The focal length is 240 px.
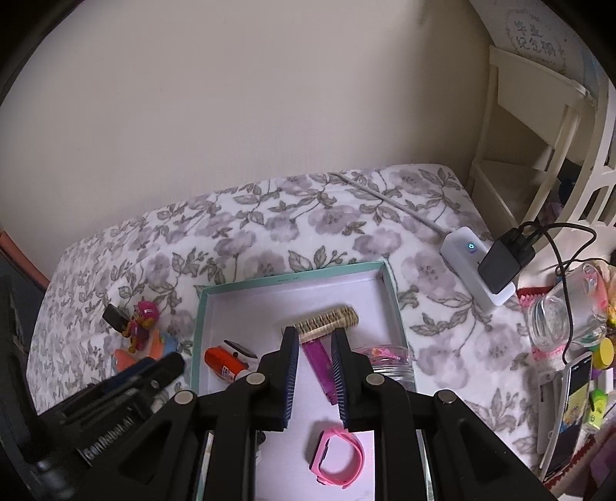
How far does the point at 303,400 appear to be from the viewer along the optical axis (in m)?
0.218

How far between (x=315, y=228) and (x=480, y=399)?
1.027ft

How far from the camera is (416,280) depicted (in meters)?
0.273

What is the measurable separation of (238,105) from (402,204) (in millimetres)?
327

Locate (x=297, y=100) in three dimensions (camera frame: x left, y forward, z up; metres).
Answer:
(0.025, 0.324, 0.289)

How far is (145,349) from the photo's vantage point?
0.903 ft

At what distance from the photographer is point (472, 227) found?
0.302 m

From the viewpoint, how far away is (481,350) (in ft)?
0.691

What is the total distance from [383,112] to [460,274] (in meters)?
0.302

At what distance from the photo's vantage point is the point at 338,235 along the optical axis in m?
0.329

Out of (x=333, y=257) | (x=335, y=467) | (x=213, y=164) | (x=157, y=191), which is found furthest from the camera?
(x=157, y=191)

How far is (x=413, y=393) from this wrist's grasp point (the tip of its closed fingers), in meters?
0.067

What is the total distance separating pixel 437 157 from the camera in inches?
15.68

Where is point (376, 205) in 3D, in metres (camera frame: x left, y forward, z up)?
(-0.100, 0.349, 0.103)

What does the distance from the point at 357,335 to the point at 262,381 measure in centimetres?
18.6

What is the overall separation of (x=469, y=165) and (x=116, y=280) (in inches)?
31.32

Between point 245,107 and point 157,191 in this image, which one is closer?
point 245,107

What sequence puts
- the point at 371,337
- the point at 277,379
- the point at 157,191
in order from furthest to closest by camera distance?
1. the point at 157,191
2. the point at 371,337
3. the point at 277,379

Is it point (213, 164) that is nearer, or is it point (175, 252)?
point (175, 252)

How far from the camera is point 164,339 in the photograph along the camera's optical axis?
26.2cm

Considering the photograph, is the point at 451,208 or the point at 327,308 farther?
the point at 451,208

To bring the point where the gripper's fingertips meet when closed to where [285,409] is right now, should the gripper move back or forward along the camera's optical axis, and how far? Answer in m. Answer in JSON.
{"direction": "back", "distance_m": 0.061}

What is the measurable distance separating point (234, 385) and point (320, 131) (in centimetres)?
41.8

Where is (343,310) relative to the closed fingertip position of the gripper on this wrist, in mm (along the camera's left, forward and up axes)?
(-32, 125, -6)

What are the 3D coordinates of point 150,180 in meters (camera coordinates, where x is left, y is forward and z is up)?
(0.369, 0.418, 0.207)

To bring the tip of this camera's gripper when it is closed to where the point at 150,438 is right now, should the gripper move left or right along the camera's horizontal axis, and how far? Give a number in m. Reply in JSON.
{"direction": "left", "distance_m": 0.050}

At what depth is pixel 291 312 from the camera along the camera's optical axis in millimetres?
274
